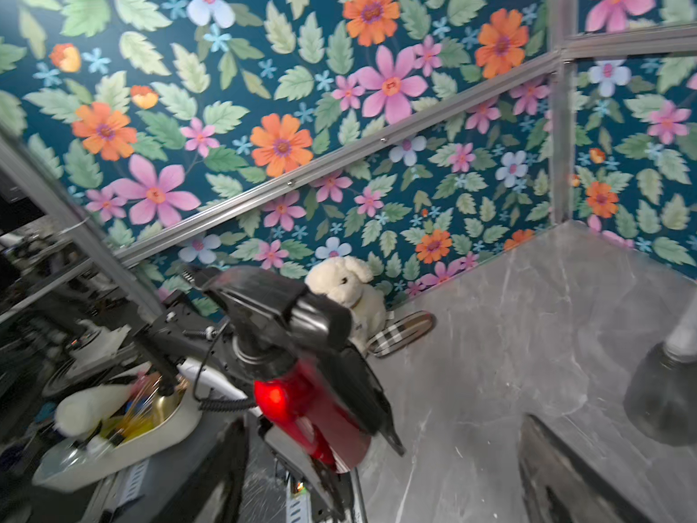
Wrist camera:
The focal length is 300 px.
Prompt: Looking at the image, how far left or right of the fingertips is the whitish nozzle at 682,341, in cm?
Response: Right: 35.5 cm

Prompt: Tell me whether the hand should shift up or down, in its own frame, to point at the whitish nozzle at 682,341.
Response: Down

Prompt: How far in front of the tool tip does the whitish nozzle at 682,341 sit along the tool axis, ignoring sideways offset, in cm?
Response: 21.2 cm

